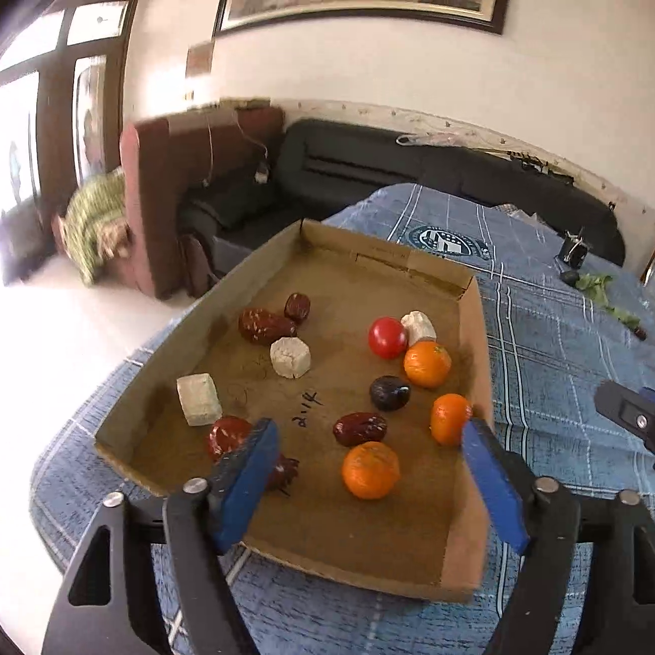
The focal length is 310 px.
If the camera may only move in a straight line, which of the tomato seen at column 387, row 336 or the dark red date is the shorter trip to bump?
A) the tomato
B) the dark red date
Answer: B
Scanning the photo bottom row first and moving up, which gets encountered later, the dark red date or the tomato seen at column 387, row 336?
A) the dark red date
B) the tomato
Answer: B
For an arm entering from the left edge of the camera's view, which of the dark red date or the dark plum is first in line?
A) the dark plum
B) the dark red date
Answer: B
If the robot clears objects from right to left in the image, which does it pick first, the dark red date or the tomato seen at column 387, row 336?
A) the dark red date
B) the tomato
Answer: B
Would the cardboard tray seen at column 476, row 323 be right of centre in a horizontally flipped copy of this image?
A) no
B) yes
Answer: A
